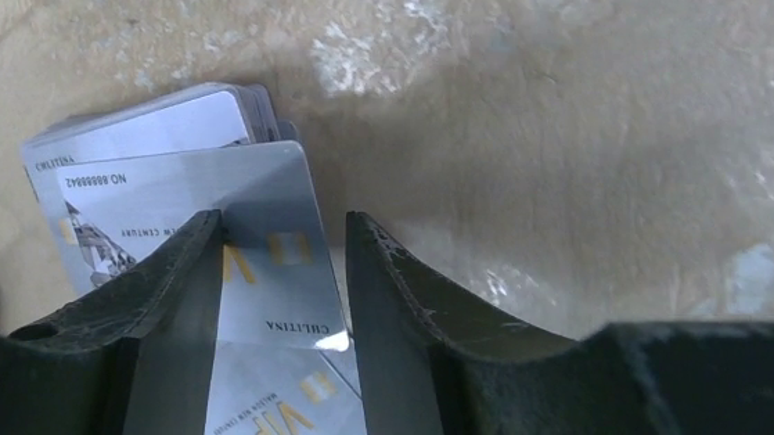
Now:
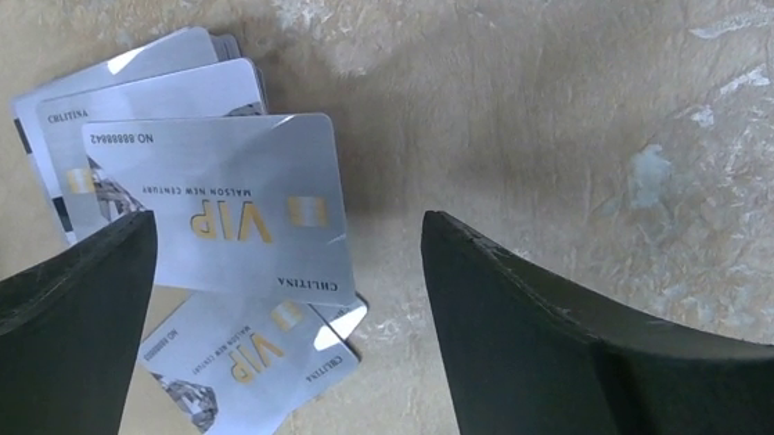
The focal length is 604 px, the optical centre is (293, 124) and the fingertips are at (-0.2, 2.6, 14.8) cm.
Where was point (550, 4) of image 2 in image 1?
[639, 76]
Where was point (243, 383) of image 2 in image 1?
out of view
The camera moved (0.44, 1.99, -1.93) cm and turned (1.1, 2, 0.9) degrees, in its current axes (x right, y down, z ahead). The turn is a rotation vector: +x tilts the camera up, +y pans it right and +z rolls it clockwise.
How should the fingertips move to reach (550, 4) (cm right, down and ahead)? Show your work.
Match in image 1: (639, 76)
Lens distortion: small
Corrected for the turn = (639, 76) rotated by (-1.1, -2, -0.9) degrees = (610, 83)
Parallax in y = 83 − 4 = 79 px
Pixels from centre = 83 − 124 = -41 px
Depth = (focal length × move down − pixels from centre × move ahead) ÷ parallax = (604 × 1.99 − (-41) × (-1.93)) ÷ 79 = (1201.96 − 79.13) ÷ 79 = 1122.83 ÷ 79 = 14.2 cm
Right of the camera = (x − centre x) × depth ÷ focal length = (550 − 293) × 14.2 ÷ 604 = 6.0 cm
Down from the camera = (y − centre y) × depth ÷ focal length = (4 − 124) × 14.2 ÷ 604 = -2.8 cm
Offset = (right, down, depth) − fingertips = (6.0, -2.8, 14.2) − (-0.2, 2.6, 14.8) = (6.2, -5.4, -0.6) cm
Between the fingers? no
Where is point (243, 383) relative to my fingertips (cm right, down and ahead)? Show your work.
Match in image 1: out of view, so can't triangulate
Estimated depth ≈ 21.9 cm
Right of the camera = (x − centre x) × depth ÷ focal length = (243 − 293) × 21.9 ÷ 604 = -1.8 cm
Down from the camera = (y − centre y) × depth ÷ focal length = (383 − 124) × 21.9 ÷ 604 = 9.4 cm
Offset = (right, down, depth) − fingertips = (-1.8, 9.4, 21.9) − (-0.2, 2.6, 14.8) = (-1.6, 6.8, 7.1) cm
Between the fingers? no
